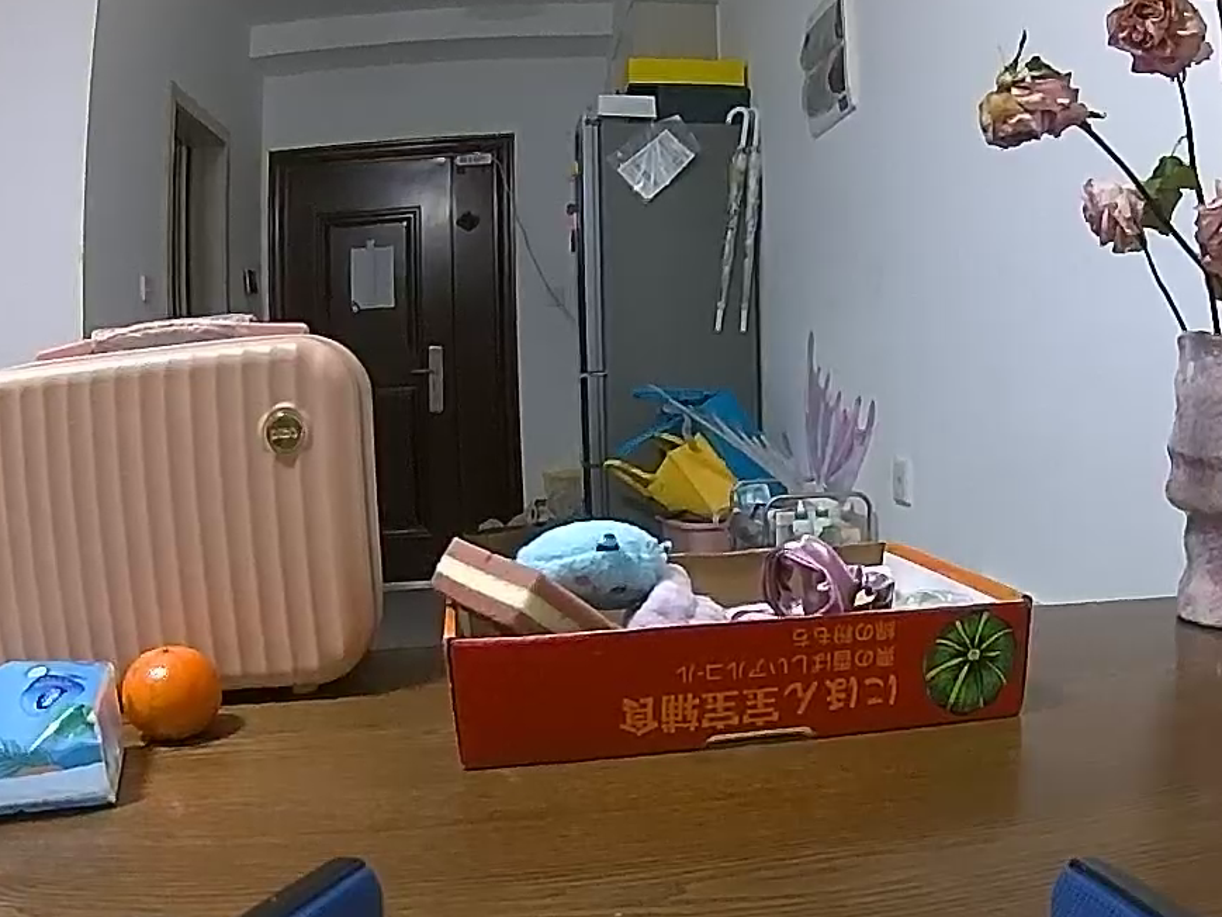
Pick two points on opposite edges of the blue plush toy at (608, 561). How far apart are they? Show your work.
Physical span ≈ 6.8 cm
Edges: (552, 528), (653, 588)
Apparent span = √((653 − 552)² + (588 − 528)²) = 117 px
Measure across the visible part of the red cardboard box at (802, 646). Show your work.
Physical span ≈ 32.7 cm
Edges: (450, 682), (1029, 624)
Apparent span = √((1029 − 450)² + (682 − 624)²) = 582 px
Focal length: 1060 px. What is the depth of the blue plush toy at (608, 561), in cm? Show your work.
Distance from the camera = focal length × physical span ÷ apparent span = 1060 × 6.8 ÷ 117 = 61.6 cm
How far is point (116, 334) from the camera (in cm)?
66.5
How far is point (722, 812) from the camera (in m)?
0.489
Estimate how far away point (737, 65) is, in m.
3.226
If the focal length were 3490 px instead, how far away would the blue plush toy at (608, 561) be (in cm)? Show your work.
Distance from the camera = focal length × physical span ÷ apparent span = 3490 × 6.8 ÷ 117 = 202.8 cm
